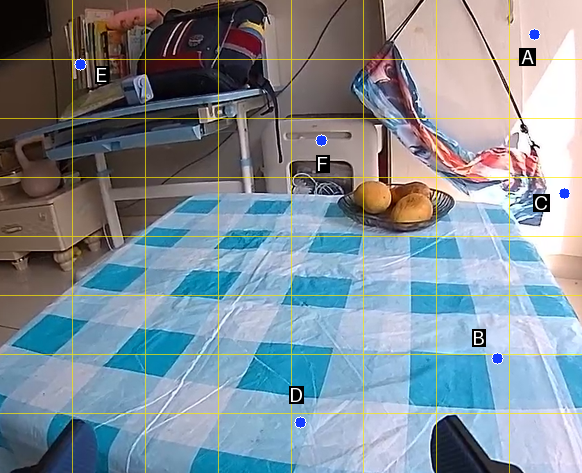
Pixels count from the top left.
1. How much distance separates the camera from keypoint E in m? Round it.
1.39 metres
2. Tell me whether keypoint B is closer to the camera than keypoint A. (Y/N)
Y
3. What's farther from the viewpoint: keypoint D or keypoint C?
keypoint C
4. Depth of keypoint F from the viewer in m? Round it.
1.27 metres
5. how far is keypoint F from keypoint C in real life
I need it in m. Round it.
0.78 metres
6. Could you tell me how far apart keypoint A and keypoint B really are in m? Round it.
1.14 metres
